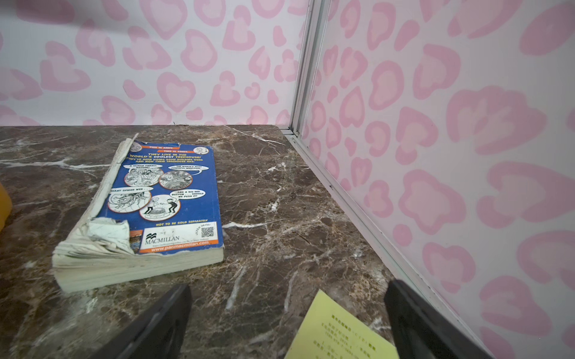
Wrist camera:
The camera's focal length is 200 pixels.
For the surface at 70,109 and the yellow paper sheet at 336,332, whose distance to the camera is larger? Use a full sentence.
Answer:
Between the yellow paper sheet at 336,332 and the surface at 70,109, the one that lies farther from the camera is the surface at 70,109.
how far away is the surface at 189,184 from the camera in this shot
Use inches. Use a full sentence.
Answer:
The camera sees the surface at 189,184 at a depth of 10.2 inches.
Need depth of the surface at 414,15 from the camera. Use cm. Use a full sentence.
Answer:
In this image, the depth of the surface at 414,15 is roughly 28.6 centimeters.
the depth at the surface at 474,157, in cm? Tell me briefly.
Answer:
The depth of the surface at 474,157 is 24.0 centimeters.
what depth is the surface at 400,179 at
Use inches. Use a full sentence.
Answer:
Along the camera's viewing axis, the surface at 400,179 is 12.9 inches out.
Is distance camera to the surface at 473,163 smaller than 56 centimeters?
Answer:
yes
